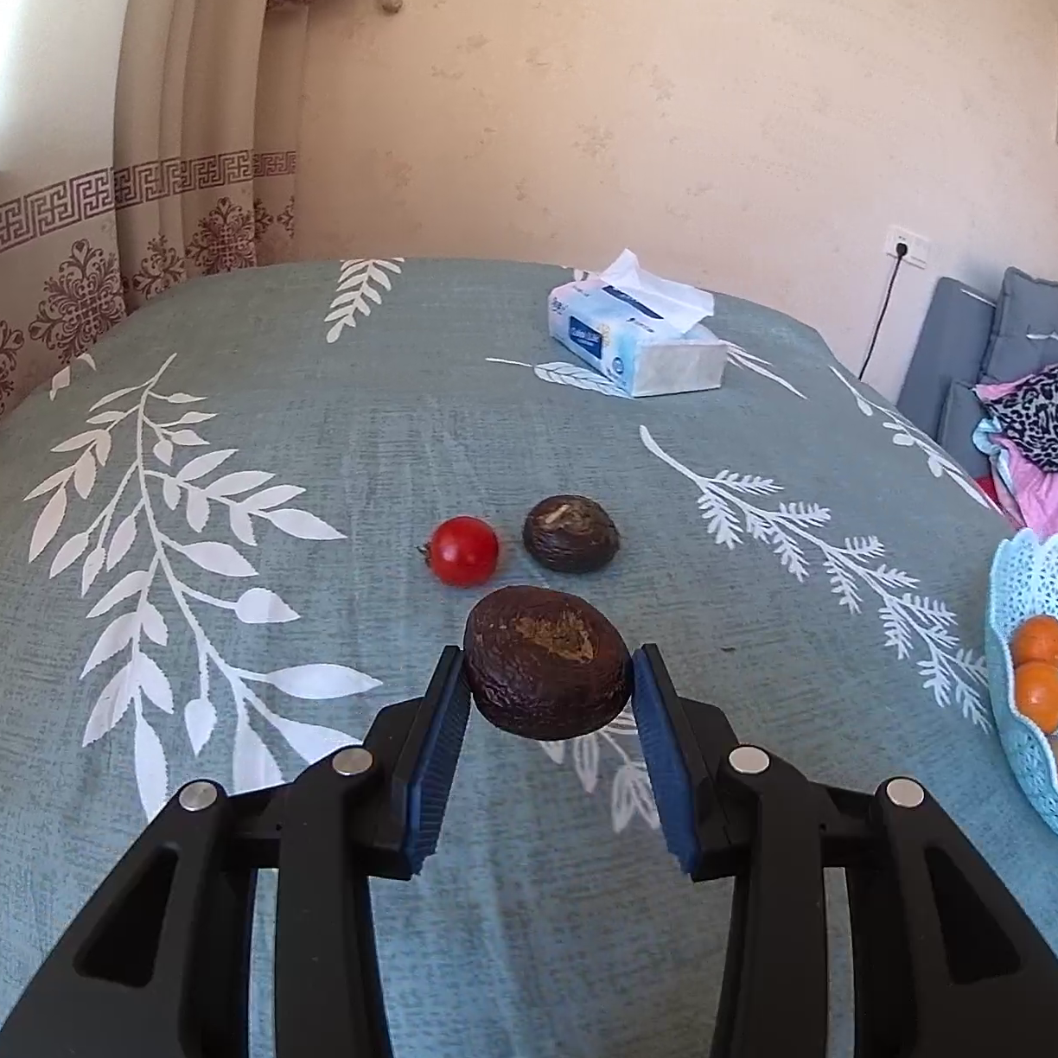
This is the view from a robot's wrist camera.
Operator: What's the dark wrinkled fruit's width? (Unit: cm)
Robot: approximately 3.7 cm
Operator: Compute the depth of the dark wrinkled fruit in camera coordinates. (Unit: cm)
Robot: approximately 11.0 cm
